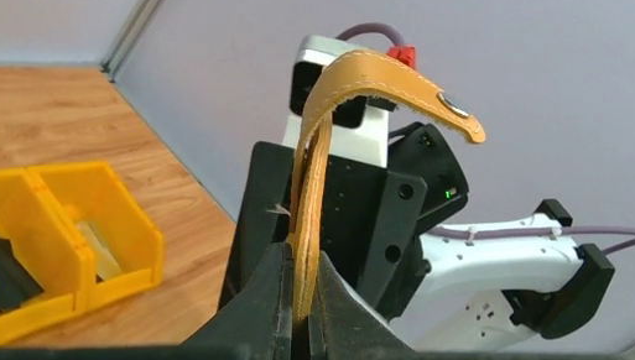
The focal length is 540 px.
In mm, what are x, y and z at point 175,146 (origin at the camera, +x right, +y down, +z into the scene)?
(-289, -67, 1079)

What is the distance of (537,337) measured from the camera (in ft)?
2.679

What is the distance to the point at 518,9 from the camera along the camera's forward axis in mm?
801

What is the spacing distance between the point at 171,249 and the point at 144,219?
12.4 cm

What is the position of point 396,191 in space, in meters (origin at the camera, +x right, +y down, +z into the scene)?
(0.040, 0.006, 0.270)

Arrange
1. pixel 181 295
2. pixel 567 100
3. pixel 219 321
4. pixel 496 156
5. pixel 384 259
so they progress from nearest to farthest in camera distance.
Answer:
pixel 219 321, pixel 384 259, pixel 181 295, pixel 567 100, pixel 496 156

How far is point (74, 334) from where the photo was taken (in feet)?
1.946

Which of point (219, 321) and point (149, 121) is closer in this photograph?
point (219, 321)

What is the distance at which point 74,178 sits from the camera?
67.7 centimetres

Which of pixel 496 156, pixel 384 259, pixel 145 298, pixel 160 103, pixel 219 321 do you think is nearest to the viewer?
pixel 219 321

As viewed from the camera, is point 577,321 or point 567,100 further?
point 567,100

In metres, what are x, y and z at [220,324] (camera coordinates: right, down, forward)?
(-0.016, 0.024, 0.088)

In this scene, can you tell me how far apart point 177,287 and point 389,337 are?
71.6 cm

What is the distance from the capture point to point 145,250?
68.9cm

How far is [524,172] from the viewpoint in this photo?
839 mm

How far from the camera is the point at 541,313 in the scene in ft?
1.749

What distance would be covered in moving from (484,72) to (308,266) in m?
0.780

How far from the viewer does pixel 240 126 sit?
1011mm

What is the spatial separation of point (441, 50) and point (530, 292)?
1.466ft

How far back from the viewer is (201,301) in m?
0.763

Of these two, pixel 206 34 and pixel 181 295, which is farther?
pixel 206 34

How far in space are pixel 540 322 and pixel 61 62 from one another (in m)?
0.884

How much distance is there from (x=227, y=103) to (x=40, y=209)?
48.0cm
